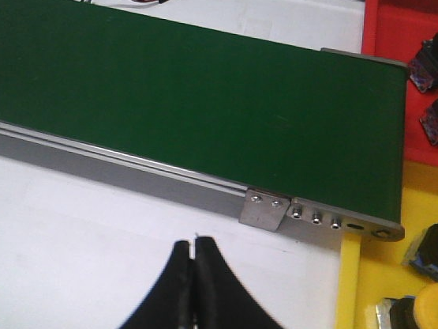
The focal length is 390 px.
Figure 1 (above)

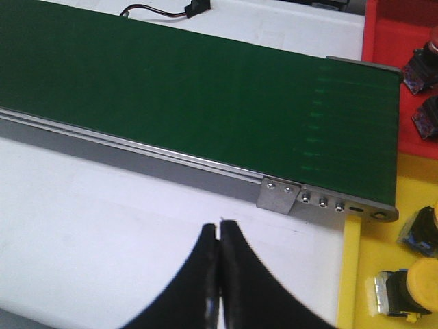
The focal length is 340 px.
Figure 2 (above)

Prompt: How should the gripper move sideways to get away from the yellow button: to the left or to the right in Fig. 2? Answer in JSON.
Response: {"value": "left"}

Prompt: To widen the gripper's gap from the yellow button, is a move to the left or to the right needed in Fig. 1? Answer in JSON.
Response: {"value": "left"}

